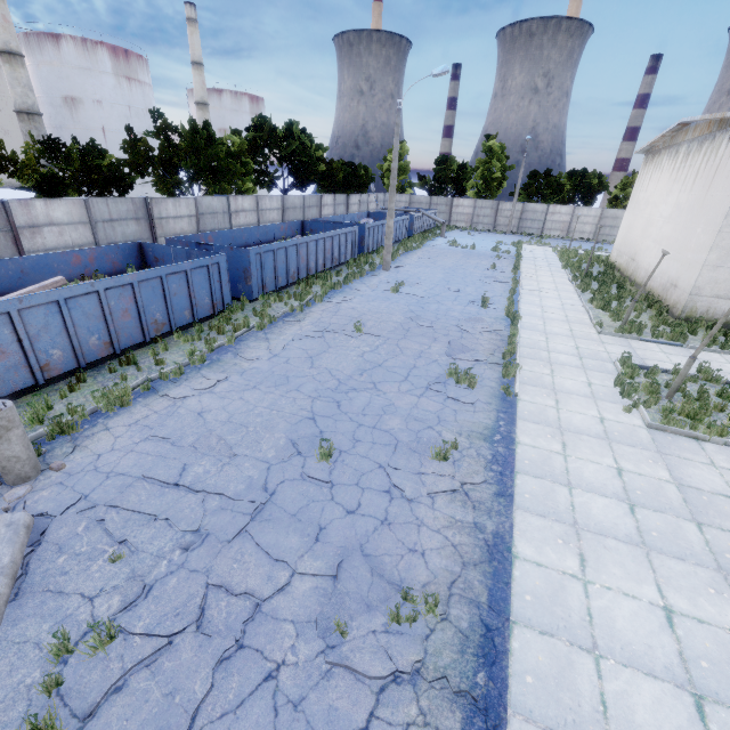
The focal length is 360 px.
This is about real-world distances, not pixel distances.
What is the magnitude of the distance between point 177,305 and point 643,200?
29961 mm

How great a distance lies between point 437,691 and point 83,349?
35.0ft

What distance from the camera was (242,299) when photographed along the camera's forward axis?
1571 cm

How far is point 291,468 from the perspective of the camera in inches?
276

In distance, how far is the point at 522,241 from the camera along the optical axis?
38.4 metres

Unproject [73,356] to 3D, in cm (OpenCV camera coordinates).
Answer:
(-749, -22, 938)

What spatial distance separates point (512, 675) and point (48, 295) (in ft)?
37.2

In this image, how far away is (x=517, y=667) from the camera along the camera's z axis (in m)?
4.28

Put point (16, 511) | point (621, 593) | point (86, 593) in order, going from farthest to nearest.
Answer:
1. point (16, 511)
2. point (621, 593)
3. point (86, 593)

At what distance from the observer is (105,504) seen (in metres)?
5.98

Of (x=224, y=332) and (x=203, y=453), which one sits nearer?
(x=203, y=453)

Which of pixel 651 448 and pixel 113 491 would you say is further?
pixel 651 448

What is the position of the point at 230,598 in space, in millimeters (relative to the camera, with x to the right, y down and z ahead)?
(-1753, 3051, 4773)

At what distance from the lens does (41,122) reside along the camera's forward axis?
1495 inches

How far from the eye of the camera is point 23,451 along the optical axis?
620 cm

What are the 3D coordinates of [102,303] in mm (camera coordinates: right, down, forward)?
(-7006, -1626, 9727)

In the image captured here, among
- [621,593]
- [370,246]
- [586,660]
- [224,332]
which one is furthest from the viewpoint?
[370,246]

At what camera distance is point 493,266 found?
25.4m

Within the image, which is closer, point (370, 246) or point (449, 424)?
point (449, 424)

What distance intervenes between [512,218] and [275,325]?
41.7m

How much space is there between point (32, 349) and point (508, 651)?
10953 mm

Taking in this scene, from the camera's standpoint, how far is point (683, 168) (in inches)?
778

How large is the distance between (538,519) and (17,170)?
26262 millimetres
